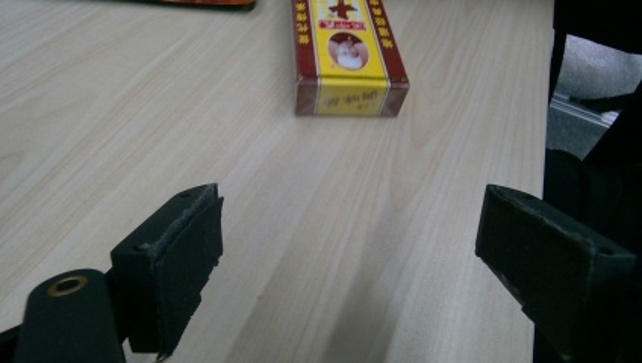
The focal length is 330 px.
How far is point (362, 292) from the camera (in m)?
0.132
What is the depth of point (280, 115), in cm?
17.9
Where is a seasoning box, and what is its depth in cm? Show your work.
Pixel: (350, 71)
Edges: (296, 58), (400, 58)
Span in the image = 400 - 296 = 104 px
Real span ~ 5.7 cm
Depth = focal length * real span / span in the image = 330 * 5.7 / 104 = 18.1 cm
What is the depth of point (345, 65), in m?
0.170
